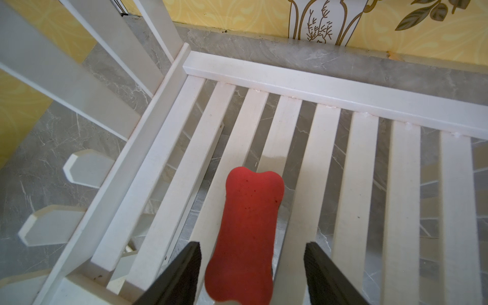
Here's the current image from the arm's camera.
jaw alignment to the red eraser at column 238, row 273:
0.7 cm left, 0.9 cm down.
